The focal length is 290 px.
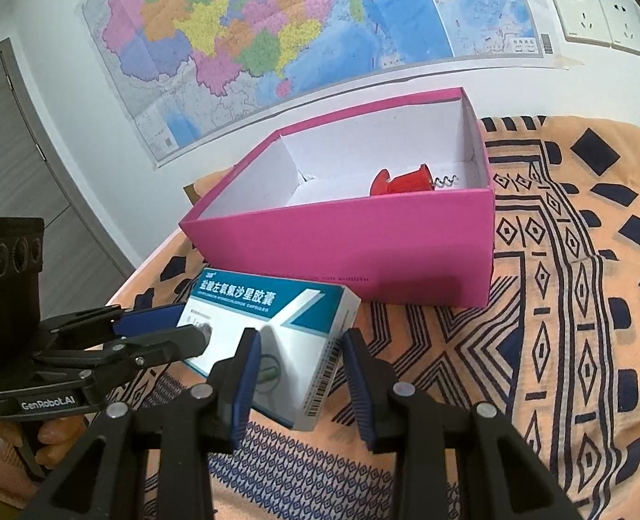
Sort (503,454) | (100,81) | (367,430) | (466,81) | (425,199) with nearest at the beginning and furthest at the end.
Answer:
(503,454), (367,430), (425,199), (466,81), (100,81)

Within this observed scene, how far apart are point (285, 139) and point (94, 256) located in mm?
1265

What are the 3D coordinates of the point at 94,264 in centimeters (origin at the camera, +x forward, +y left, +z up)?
(109.3, 111.1, -1.7)

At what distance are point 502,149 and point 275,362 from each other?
1.212 ft

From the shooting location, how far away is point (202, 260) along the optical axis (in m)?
0.425

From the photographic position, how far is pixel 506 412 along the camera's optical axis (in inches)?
5.03

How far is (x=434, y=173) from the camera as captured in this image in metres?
0.345

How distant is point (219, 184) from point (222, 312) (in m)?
0.226

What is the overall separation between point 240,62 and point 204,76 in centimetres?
10.0

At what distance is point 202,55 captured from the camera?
405 millimetres

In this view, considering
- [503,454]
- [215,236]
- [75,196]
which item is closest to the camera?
[503,454]

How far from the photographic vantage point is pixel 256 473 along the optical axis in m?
0.154

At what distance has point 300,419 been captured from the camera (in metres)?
0.103

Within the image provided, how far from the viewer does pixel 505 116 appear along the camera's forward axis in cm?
29.7

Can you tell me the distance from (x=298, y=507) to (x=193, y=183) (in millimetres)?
689

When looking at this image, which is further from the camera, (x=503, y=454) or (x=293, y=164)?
(x=293, y=164)

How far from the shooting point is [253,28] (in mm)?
341

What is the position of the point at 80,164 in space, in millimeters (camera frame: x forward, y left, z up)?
(932, 1115, 464)

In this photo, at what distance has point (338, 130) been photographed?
1.253 ft

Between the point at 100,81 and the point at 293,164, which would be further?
the point at 100,81

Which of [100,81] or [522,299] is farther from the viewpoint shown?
[100,81]

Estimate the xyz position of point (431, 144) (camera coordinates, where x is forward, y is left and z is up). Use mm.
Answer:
(342, -152, 155)

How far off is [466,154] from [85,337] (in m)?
0.451
